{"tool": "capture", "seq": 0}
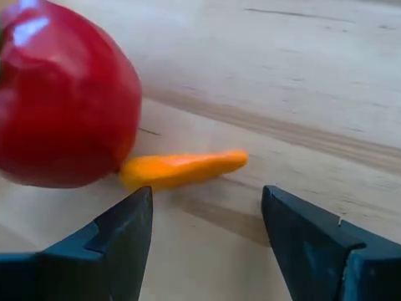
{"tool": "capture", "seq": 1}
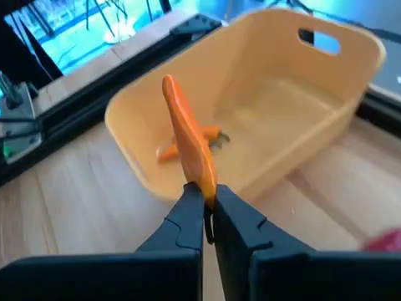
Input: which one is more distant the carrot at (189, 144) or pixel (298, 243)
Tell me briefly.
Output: That's the carrot at (189, 144).
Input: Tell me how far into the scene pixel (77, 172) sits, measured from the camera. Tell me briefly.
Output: It's roughly 314 mm from the lens.
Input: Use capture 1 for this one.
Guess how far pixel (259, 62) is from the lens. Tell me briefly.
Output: 305 mm from the camera.
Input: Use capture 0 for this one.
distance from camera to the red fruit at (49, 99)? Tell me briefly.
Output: Roughly 76 mm from the viewpoint.
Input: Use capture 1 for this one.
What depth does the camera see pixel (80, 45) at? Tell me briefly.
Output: Its depth is about 2605 mm.
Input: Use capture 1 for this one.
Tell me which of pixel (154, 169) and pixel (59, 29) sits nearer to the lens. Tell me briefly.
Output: Pixel (154, 169) is nearer.
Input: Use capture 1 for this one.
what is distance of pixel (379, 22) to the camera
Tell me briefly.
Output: 1715 mm, roughly.
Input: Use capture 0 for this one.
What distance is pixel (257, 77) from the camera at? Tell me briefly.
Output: I'd say 125 mm.
